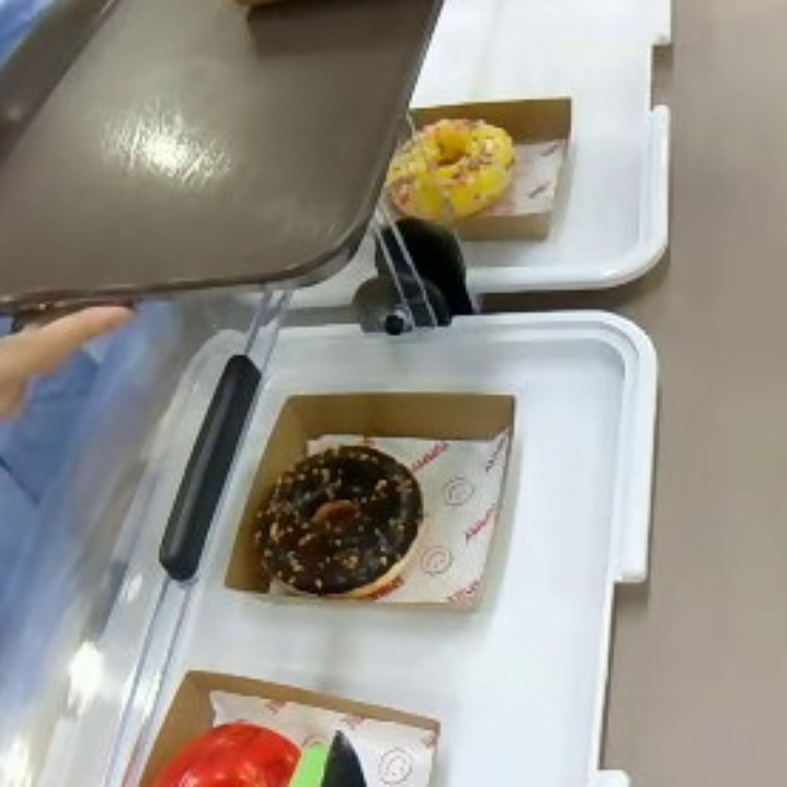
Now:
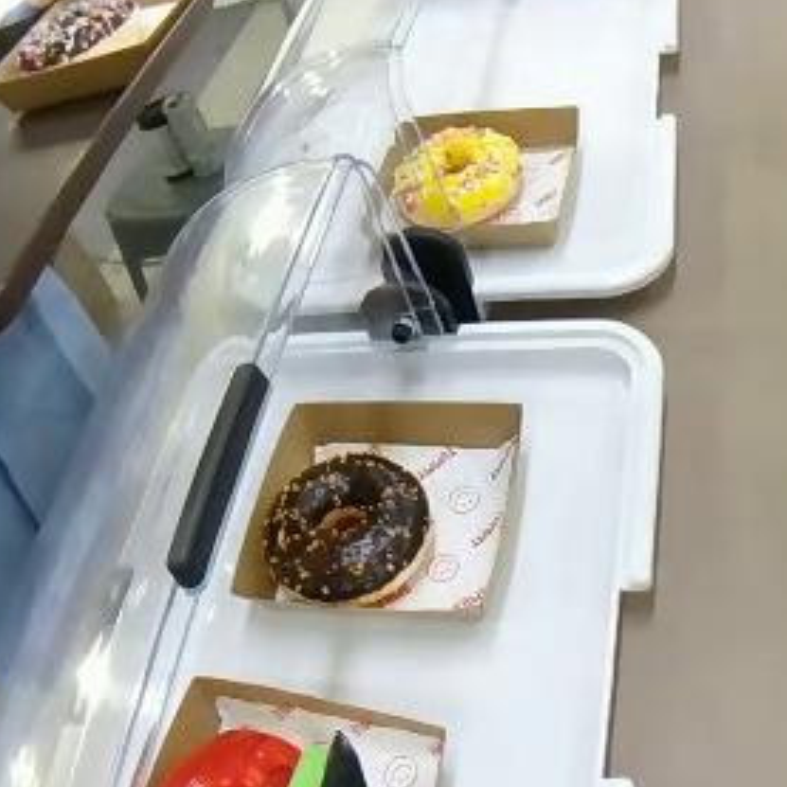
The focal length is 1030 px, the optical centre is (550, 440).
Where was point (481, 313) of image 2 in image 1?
[474, 305]
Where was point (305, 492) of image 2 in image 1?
[298, 485]
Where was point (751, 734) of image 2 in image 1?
[746, 726]
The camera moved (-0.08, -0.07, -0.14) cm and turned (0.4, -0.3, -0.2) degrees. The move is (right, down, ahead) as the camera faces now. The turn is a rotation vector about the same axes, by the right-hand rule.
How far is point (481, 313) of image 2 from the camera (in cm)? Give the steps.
Match in image 1: (474, 305)
Lens distortion: small
With the camera's turn undone = (474, 305) rotated by (-0.4, 0.3, 0.2) degrees = (480, 312)
Shift in x = 480 − 481 = -1 px, too small to triangulate
Estimated depth ≈ 65.5 cm
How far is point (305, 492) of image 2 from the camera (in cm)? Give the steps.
Match in image 1: (298, 485)
Lens distortion: small
With the camera's turn undone = (298, 485) rotated by (-0.4, 0.3, 0.2) degrees = (303, 491)
Shift in x = 303 − 305 = -2 px, too small to triangulate
Estimated depth ≈ 56.4 cm
